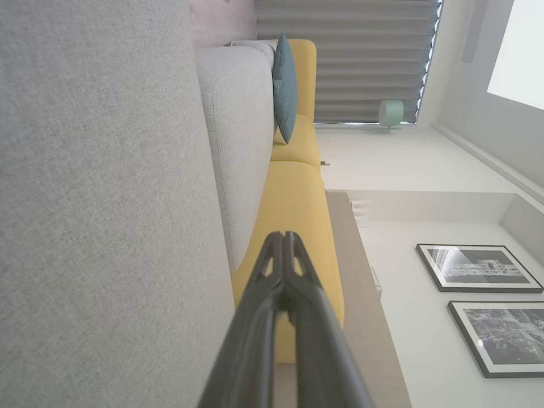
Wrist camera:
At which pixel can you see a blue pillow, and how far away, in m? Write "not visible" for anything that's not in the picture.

(285, 84), 1.65 m

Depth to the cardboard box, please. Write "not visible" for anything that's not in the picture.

not visible

